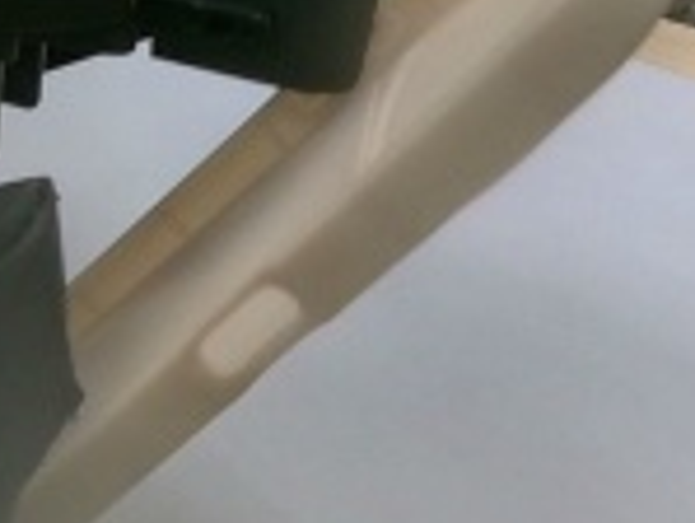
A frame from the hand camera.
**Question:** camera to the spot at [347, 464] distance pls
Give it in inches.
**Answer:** The spot at [347, 464] sits about 11.7 in away.

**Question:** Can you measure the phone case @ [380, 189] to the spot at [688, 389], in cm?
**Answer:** Somewhere around 21.0 cm.

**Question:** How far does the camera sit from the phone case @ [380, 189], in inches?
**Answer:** That's 5.1 in.

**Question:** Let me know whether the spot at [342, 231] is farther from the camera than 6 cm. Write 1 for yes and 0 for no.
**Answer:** 1

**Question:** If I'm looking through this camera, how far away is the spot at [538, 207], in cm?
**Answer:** The spot at [538, 207] sits about 39.7 cm away.

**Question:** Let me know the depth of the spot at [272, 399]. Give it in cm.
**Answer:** It's 32.2 cm away.

